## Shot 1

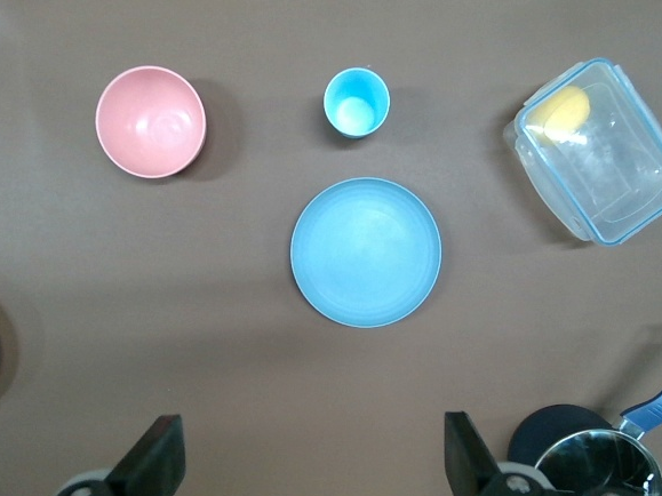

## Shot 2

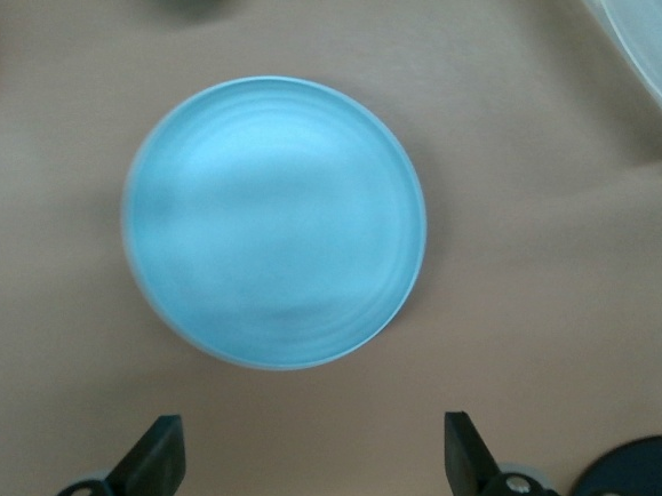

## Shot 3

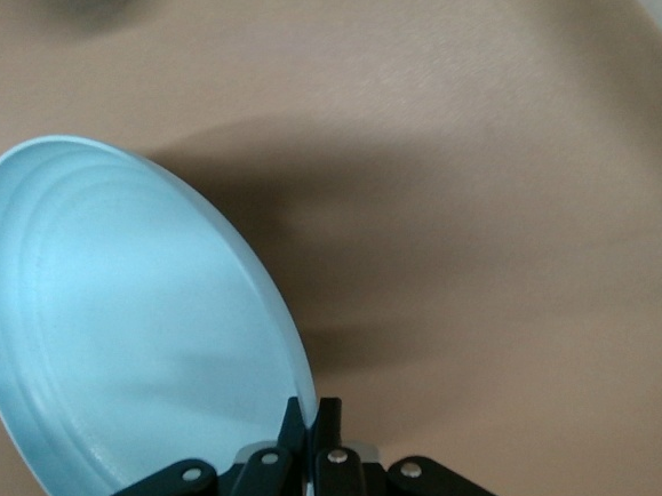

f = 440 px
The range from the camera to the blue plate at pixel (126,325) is 0.20 m.
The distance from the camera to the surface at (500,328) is 0.24 m.
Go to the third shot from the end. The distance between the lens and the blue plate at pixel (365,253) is 0.60 m.
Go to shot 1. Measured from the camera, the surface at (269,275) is 0.61 m away.
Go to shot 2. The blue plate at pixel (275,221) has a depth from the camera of 0.31 m.
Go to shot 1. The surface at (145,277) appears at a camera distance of 0.62 m.
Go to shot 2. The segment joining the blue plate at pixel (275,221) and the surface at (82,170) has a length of 0.14 m.
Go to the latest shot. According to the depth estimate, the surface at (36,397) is 0.22 m from the camera.
